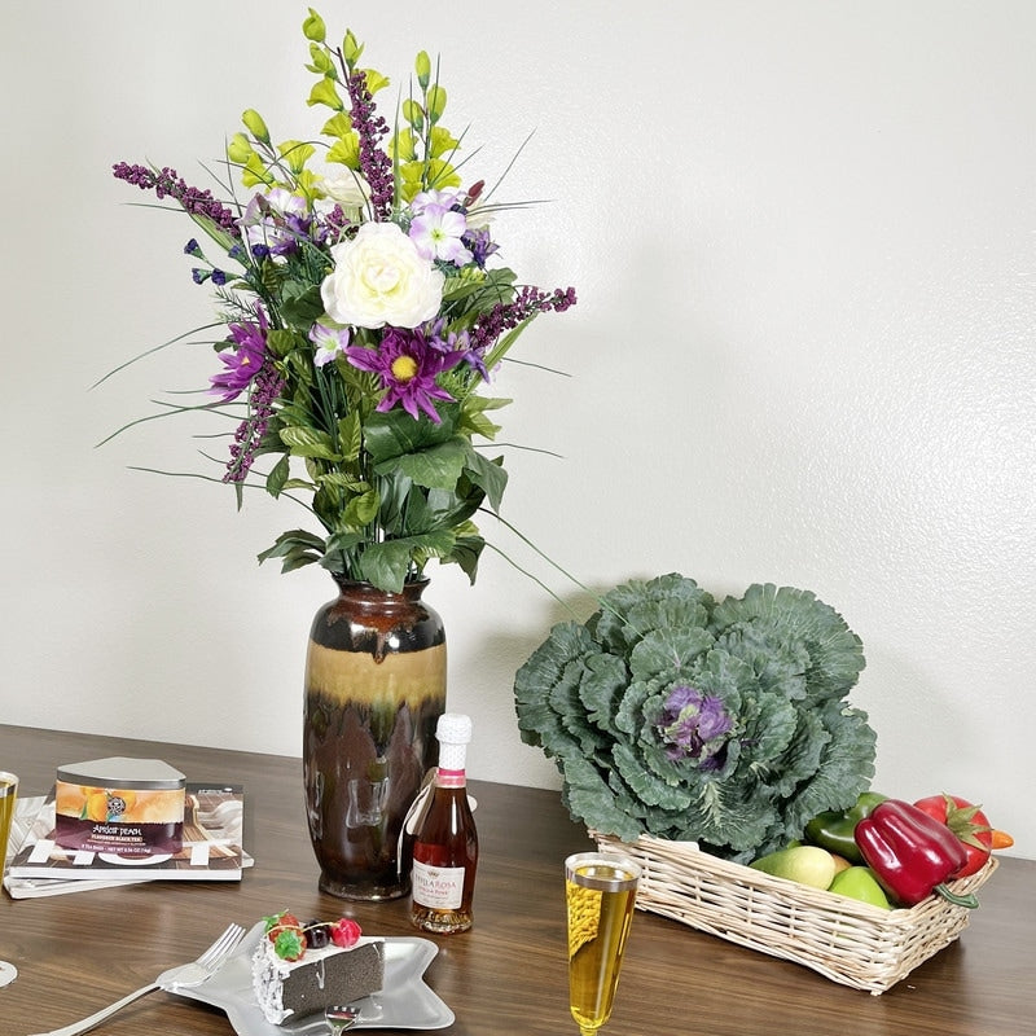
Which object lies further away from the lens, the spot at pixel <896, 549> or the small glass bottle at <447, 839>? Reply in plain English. Comparing how far the spot at pixel <896, 549> and the small glass bottle at <447, 839> are from the camera, the farther is the spot at pixel <896, 549>.
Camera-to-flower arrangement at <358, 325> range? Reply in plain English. The camera is separated from the flower arrangement at <358, 325> by 1.65 metres.
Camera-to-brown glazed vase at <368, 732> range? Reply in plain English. The distance between the lens and the brown glazed vase at <368, 732> is 1.76 metres.
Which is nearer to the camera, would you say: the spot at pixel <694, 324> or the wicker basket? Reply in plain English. Of the spot at pixel <694, 324> and the wicker basket, the shallower in depth is the wicker basket.
